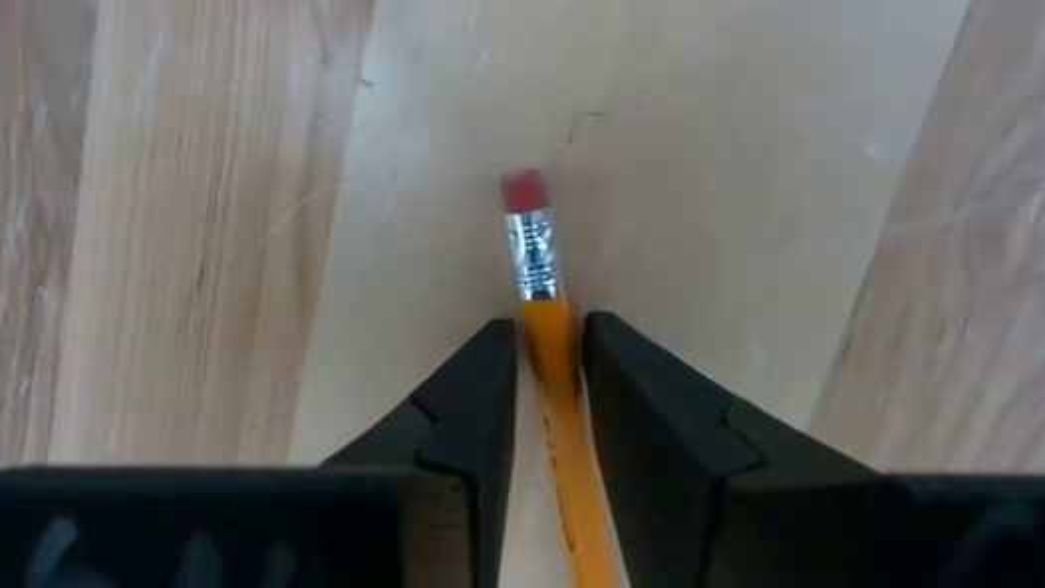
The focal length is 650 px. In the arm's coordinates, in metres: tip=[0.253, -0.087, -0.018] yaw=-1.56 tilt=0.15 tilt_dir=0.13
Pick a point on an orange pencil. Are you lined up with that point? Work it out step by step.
Orange pencil: at (529, 223)
Going straight down, the gripper lands at: (556, 349)
Error right in the image ≈ -0.005 m
Error up in the image ≈ 0.022 m
Image right, in the arm's axes = (cos(yaw), sin(yaw)) = (cos(-1.56), sin(-1.56)) = (0.011, -1.000)
Image up, in the arm's axes = (-sin(yaw), cos(yaw)) = (1.000, 0.011)
Move = error right * image right + error up * image up = -0.005 * (0.011, -1.000) + 0.022 * (1.000, 0.011) = (0.022, 0.005) m
Target = tip + move = (0.253, -0.087) + (0.022, 0.005) = (0.275, -0.082) m
Length of the move = sqrt(0.022^2 + 0.005^2) = 0.023 m
Lined up (within 0.02 m)? 0.023 >= 0.02, so no
